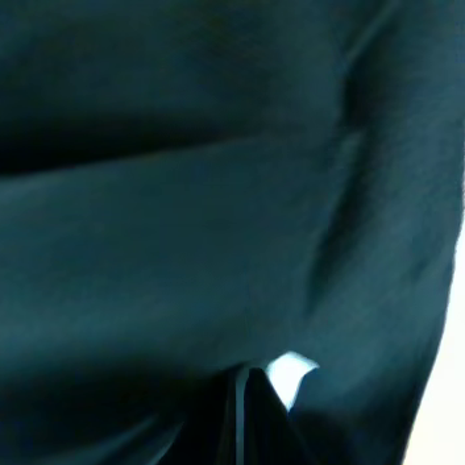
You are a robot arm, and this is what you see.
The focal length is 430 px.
Say whether the dark garment at <142, 182> is less than 9.9 centimeters from the pincer tips.
Options: No | Yes
Answer: Yes
